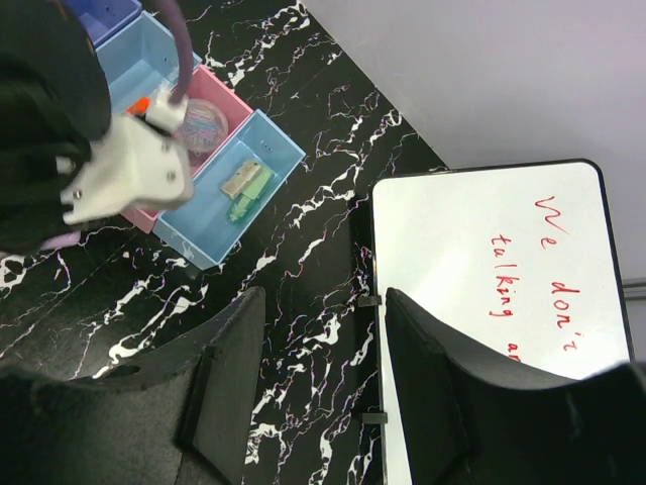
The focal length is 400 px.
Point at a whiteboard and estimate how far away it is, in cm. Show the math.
Location: (521, 231)
Opposite edges: (376, 286), (617, 266)
Apparent span = √((617 - 376)² + (286 - 266)²) = 242 px
True span ≈ 29.5 cm
Depth = focal length · true span / apparent span = 400 · 29.5 / 242 = 48.8 cm
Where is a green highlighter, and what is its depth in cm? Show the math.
Location: (240, 207)
Opposite edges: (230, 221), (270, 170)
Apparent span = √((270 - 230)² + (221 - 170)²) = 65 px
True span ≈ 8.3 cm
Depth = focal length · true span / apparent span = 400 · 8.3 / 65 = 51.1 cm
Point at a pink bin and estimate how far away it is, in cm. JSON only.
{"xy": [207, 88], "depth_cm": 44.0}
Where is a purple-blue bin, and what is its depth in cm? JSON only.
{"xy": [104, 17], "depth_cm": 44.2}
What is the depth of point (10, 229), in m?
0.228
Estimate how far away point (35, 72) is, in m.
0.132
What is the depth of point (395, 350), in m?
0.129
